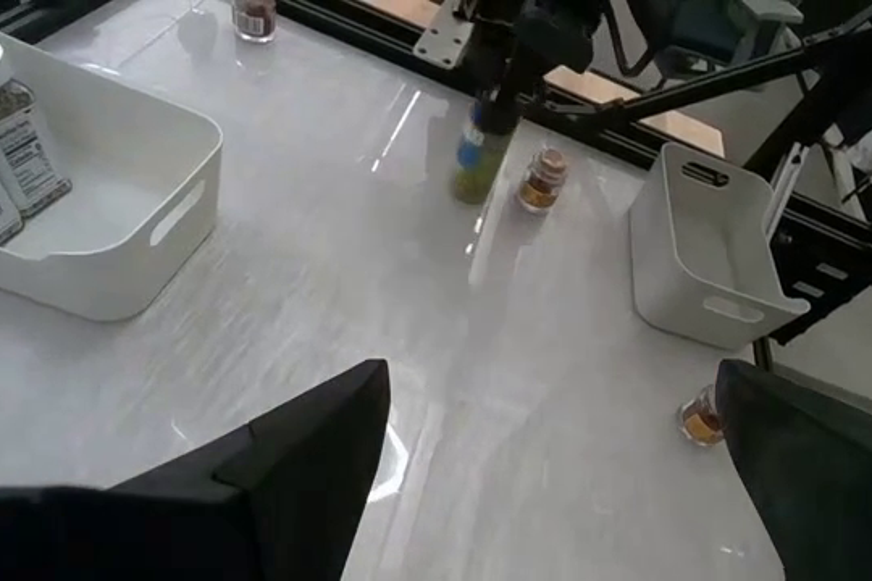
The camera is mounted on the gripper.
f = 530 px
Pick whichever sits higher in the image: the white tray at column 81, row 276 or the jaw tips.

the white tray at column 81, row 276

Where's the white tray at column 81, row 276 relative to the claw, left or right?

left

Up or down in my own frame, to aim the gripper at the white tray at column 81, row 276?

down

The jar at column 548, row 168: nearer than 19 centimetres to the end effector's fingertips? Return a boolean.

false

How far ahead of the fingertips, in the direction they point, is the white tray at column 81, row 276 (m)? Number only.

0.175

